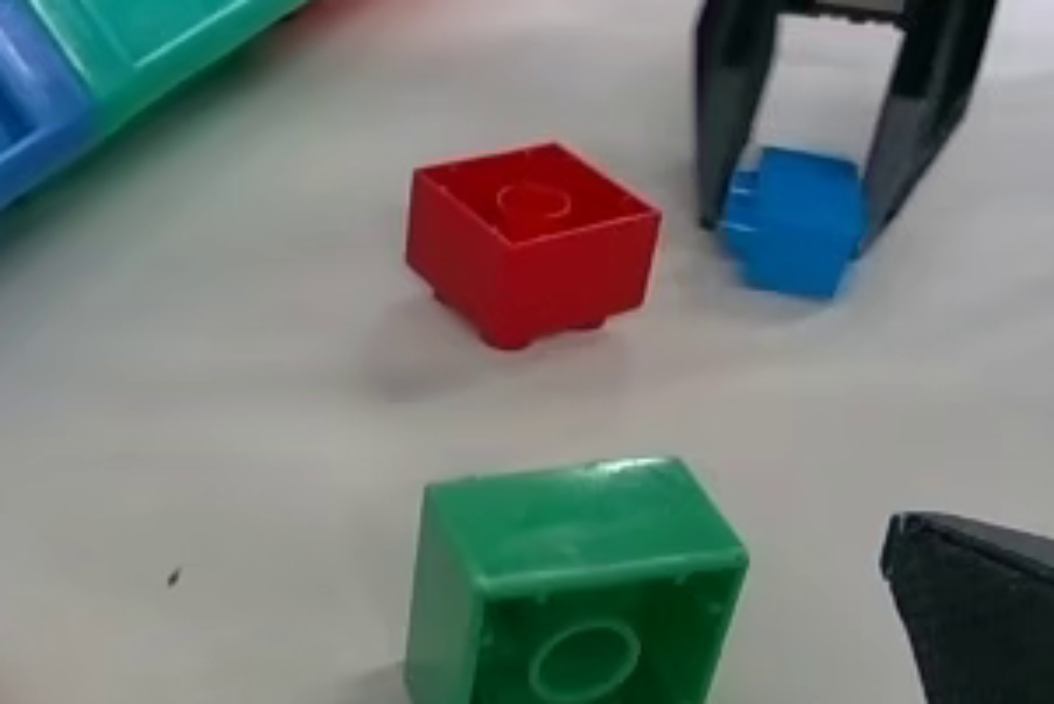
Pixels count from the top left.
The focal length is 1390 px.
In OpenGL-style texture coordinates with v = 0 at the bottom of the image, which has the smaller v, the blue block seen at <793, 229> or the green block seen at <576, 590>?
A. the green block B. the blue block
A. the green block
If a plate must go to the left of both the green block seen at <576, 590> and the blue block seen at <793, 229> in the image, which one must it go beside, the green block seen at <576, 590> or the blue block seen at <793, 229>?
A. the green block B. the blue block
A. the green block
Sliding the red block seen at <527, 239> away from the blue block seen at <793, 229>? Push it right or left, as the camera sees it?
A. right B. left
B. left
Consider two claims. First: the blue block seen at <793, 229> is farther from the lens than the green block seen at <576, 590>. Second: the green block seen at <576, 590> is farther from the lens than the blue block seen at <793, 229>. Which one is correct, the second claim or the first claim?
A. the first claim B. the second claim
A. the first claim
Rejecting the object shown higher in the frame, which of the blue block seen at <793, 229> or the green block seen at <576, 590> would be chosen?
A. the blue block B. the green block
B. the green block
